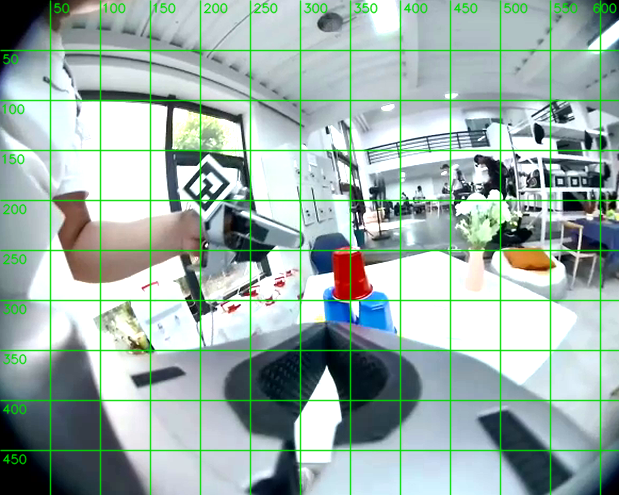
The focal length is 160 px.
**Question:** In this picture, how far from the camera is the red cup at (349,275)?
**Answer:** 0.25 meters

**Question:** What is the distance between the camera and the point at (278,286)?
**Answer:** 1.46 meters

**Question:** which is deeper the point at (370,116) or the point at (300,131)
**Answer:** the point at (370,116)

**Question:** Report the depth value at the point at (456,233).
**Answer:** 2.42 meters

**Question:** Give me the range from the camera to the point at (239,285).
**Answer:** 1.93 meters

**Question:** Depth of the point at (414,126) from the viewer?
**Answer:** 4.27 meters

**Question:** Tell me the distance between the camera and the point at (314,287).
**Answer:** 0.68 meters

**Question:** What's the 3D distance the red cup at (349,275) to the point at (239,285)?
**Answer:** 1.98 meters

